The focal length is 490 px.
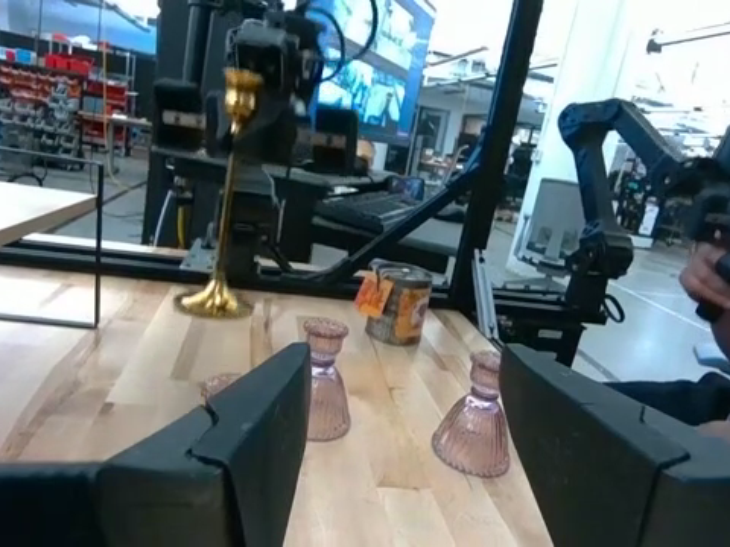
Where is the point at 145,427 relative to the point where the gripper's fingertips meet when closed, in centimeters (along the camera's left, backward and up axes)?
(15.6, -21.6, -8.3)

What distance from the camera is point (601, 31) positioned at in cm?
316.3

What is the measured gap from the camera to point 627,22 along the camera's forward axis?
314.0 centimetres

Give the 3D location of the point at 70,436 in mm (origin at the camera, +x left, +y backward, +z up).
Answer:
(184, -303, -102)

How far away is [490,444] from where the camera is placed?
0.376 metres

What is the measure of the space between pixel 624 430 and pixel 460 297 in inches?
26.31

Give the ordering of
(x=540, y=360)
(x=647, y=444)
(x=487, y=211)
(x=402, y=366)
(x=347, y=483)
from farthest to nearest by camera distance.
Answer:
(x=487, y=211), (x=402, y=366), (x=347, y=483), (x=540, y=360), (x=647, y=444)

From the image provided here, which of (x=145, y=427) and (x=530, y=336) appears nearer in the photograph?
(x=145, y=427)

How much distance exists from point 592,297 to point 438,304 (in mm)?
270

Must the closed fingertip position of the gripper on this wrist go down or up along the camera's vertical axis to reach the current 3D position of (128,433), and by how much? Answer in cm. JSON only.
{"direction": "down", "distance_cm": 8.4}

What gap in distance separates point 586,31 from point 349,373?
3.511 m

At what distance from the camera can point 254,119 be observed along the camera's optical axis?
16.25 inches

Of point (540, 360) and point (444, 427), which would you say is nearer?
point (540, 360)

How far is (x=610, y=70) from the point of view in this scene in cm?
321.5

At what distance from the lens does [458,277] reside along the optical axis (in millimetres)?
732

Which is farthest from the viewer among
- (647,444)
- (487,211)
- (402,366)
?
(487,211)

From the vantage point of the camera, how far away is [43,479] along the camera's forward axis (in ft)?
0.116

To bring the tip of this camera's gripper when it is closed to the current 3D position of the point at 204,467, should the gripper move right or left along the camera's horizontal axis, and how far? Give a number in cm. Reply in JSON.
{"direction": "left", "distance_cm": 2.8}

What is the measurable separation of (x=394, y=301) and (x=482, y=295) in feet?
0.563

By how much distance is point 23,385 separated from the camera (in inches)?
13.60

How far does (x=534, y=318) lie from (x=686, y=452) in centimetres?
73.1

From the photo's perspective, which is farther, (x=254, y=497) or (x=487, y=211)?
(x=487, y=211)

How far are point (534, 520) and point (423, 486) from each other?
7.3 cm

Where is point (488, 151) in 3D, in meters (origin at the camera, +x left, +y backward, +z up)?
(-0.178, -0.708, 0.176)

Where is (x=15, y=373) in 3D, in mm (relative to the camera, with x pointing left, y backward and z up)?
(255, -355, -73)

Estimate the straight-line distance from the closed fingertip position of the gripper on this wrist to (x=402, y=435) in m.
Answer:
0.280

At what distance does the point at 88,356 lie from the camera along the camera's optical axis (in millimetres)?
391
